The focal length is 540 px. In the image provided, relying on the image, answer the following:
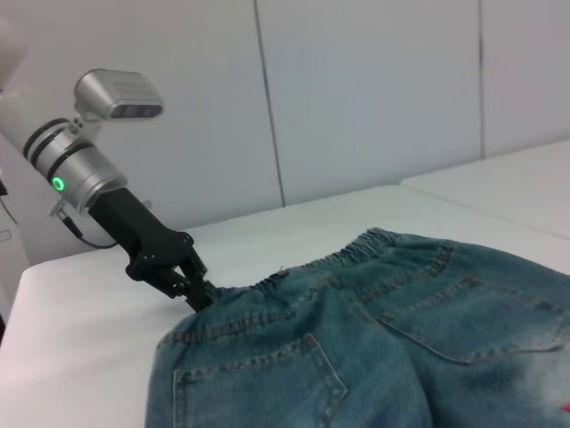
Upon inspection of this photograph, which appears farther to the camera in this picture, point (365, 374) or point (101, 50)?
point (101, 50)

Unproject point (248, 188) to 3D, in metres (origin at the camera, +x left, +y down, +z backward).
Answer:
(0.067, -0.042, -0.842)

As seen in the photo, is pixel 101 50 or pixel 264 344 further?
pixel 101 50

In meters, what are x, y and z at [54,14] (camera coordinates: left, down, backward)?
(0.299, -0.254, -0.689)

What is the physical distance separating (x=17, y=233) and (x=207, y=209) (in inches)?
10.61

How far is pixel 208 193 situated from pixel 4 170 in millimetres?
278

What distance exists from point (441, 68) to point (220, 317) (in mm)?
574

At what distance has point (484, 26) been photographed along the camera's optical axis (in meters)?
0.86

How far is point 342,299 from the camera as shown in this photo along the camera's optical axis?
50.0 cm

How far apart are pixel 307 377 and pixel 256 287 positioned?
166 mm

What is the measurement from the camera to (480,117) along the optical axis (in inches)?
36.22

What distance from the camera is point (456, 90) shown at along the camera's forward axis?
34.98 inches

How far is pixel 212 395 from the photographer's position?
1.331 feet

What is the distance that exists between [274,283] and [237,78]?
35.4cm

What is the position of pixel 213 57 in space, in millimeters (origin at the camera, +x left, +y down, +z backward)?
(109, -222, -762)

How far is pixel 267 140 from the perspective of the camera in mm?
825

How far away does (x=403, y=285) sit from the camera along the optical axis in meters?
0.53

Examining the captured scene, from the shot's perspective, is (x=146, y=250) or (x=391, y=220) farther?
(x=391, y=220)

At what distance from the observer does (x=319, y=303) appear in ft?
1.64

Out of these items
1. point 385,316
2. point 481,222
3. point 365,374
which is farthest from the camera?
point 481,222

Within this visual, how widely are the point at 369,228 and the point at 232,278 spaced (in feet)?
0.56

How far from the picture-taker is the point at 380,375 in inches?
15.00

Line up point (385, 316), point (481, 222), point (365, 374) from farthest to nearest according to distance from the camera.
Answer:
point (481, 222)
point (385, 316)
point (365, 374)
